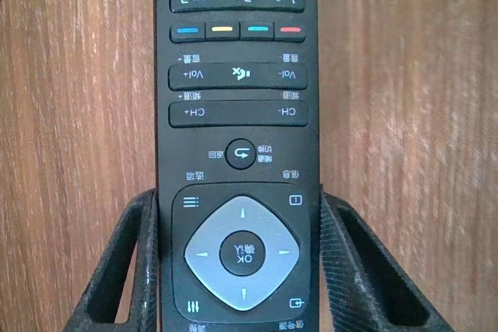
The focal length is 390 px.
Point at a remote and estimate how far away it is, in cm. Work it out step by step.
Pixel: (239, 113)
Edge pixels: (158, 209), (318, 208)
Apparent size = sqrt((318 - 158)^2 + (209 - 208)^2) = 160 px
Real size ≈ 4.8 cm
Depth = focal length * real size / apparent size = 390 * 4.8 / 160 = 11.7 cm
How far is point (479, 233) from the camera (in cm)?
15.1
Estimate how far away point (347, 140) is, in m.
0.15
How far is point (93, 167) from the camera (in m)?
0.15
